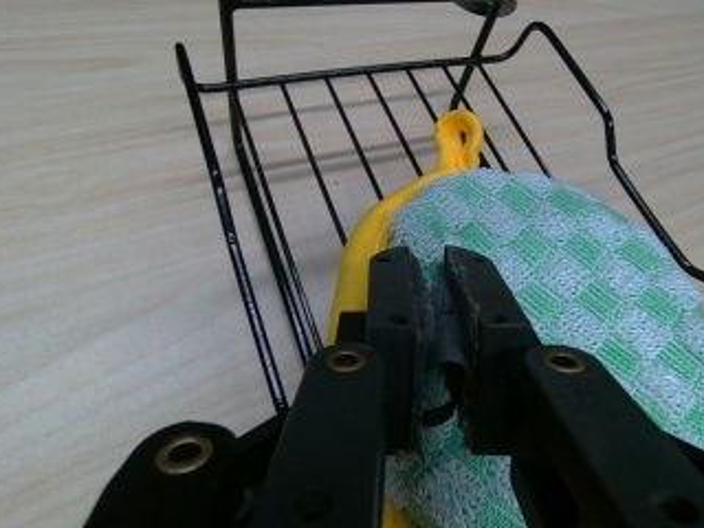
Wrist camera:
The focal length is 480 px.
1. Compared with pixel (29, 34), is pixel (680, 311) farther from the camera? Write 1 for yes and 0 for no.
0
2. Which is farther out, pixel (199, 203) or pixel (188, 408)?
Pixel (199, 203) is more distant.
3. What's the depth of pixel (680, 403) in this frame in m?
About 0.091m from the camera.
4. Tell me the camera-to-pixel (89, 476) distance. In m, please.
Depth: 0.144m.
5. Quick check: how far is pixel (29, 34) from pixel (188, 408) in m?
Close to 0.184m.
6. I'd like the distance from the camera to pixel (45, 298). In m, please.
0.166m or so.
